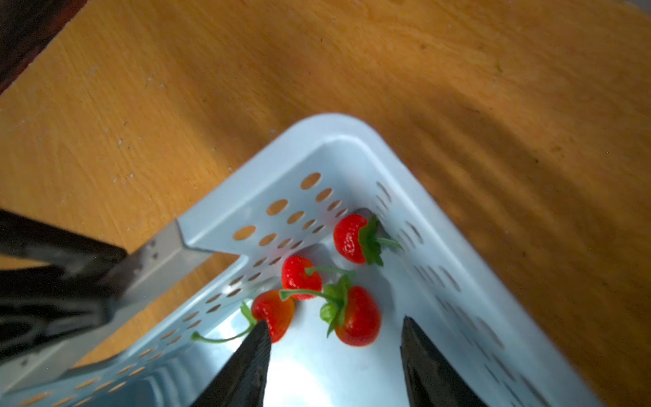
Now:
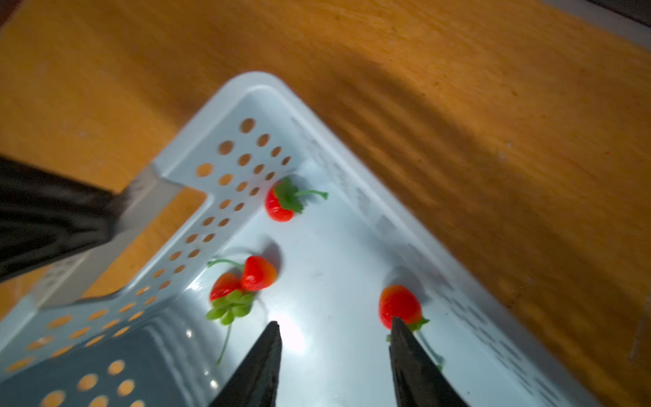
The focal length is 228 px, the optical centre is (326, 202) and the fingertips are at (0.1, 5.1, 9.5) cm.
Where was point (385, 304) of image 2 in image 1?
out of view
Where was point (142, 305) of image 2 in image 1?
[144, 362]
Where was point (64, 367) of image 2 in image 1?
out of view
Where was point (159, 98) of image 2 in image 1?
[202, 115]
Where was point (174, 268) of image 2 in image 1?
[188, 325]
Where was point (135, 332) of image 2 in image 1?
[134, 383]
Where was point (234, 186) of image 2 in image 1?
[276, 244]
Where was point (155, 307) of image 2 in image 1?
[161, 359]
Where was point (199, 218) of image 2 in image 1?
[227, 280]
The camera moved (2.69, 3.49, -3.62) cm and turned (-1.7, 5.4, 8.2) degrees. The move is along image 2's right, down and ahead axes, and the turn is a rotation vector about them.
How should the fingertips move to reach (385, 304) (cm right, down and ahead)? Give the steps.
Same point in image 1: out of view, so can't triangulate
Depth: about 14.3 cm
Right of the camera: about 3.7 cm
Down from the camera: about 5.9 cm
Offset = (right, down, depth) - fingertips = (3.7, 5.9, 14.3) - (0.1, 5.1, 9.5) = (3.6, 0.8, 4.8) cm
Is that point where the fingertips would close? no
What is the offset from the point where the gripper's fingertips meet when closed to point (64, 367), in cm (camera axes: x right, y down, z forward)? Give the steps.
Same point in image 1: out of view, so can't triangulate
Depth: about 13.4 cm
Right of the camera: about -15.4 cm
Down from the camera: about 9.0 cm
Offset = (right, down, depth) - fingertips = (-15.4, 9.0, 13.4) - (0.1, 5.1, 9.5) = (-15.5, 3.9, 3.9) cm
Is that point where the fingertips would close? no
